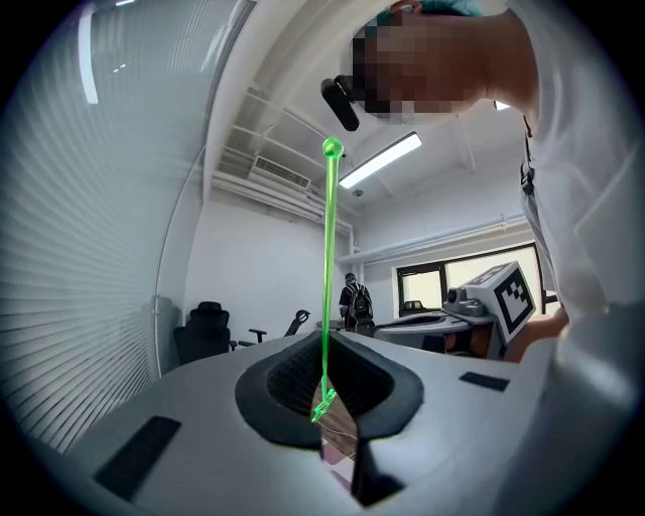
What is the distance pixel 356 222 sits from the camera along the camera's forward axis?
350.0cm

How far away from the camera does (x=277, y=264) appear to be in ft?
8.111

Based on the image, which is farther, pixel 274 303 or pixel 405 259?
pixel 405 259

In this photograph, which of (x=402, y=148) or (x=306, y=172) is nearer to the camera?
(x=402, y=148)

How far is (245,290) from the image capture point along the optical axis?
6.734 feet

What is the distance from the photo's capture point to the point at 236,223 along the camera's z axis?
7.048 ft

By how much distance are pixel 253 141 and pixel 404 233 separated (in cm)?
295.5

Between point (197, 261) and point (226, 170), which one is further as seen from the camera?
point (226, 170)

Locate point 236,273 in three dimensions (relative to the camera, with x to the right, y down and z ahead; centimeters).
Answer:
(-126.8, 22.1, 201.8)

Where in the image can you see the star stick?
(330, 253)

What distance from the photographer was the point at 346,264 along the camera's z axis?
3.508 m

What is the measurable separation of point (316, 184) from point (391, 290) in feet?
8.236

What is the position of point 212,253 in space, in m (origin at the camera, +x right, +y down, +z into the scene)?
(-1.554, -0.069, 1.837)

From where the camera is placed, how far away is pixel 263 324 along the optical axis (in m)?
2.116

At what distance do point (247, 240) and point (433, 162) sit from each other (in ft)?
10.807

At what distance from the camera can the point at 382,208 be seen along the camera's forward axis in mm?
3043

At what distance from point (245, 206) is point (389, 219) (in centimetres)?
270.0

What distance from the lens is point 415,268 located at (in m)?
2.693
